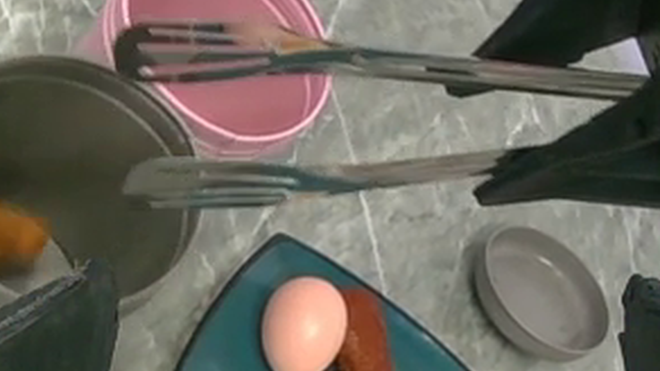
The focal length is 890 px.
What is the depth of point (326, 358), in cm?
49.4
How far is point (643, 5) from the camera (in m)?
0.326
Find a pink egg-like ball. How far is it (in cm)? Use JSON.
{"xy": [306, 317], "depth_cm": 48.9}
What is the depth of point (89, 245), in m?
0.433
